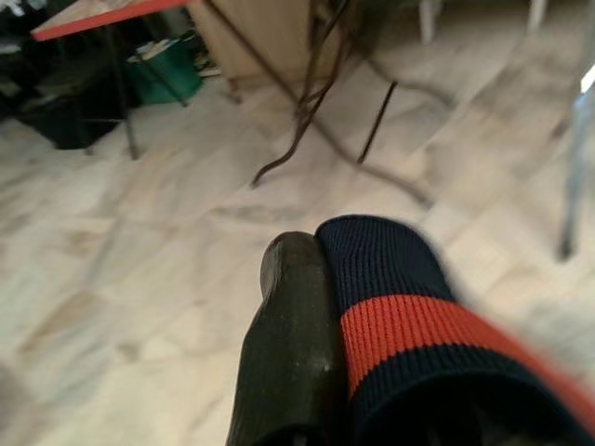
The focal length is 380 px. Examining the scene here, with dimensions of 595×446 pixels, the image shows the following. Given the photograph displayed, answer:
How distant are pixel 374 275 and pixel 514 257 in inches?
37.25

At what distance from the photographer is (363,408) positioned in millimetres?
70

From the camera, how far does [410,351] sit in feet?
0.24

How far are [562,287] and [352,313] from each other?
0.94 meters

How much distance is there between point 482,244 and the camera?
2.997 feet

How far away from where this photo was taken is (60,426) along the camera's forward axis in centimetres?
93.1

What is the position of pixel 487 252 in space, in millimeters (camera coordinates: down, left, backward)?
(73, -444, -900)

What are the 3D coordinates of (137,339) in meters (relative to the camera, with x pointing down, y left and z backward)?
(0.326, 0.460, -1.034)

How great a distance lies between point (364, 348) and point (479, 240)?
952mm

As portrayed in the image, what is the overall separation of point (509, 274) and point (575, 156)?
0.29 meters

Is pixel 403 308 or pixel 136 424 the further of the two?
pixel 136 424

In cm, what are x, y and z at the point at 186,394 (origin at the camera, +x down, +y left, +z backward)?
(41.3, 27.9, -89.2)

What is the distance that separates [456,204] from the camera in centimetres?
100.0

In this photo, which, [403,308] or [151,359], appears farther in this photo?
[151,359]

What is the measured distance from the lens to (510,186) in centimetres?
98.5

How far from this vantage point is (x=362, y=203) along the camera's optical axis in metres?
1.10

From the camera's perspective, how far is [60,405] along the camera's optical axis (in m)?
0.97

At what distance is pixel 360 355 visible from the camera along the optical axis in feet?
0.23

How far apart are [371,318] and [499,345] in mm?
33

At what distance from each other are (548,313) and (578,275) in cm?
11.5
